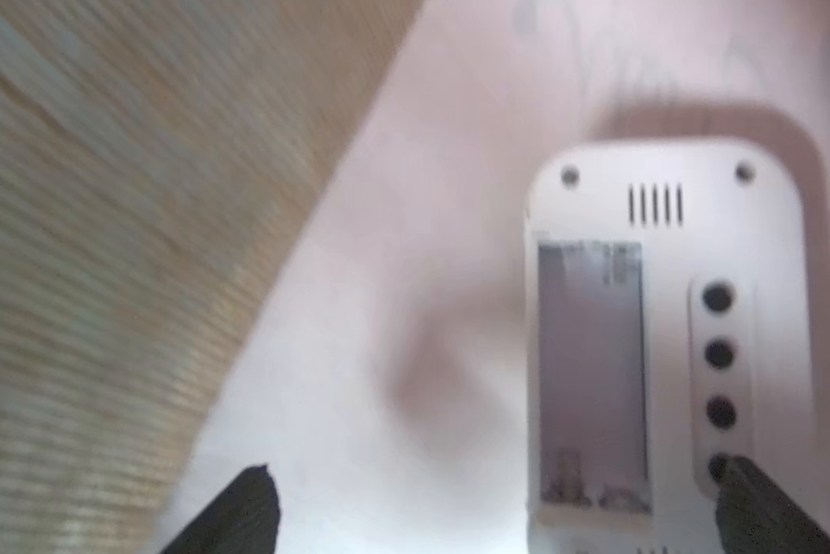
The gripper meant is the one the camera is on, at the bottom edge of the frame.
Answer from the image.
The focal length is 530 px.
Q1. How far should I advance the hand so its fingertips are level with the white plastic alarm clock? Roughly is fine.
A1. 4 centimeters

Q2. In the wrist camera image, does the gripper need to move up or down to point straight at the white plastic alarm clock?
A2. up

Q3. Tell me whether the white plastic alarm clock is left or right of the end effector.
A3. right

